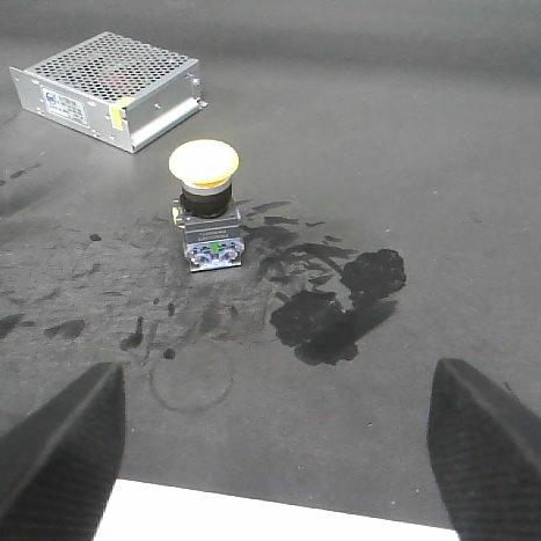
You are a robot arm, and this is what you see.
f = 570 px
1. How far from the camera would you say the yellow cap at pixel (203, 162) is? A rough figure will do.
About 32 cm.
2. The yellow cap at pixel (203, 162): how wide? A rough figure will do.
About 4 cm.
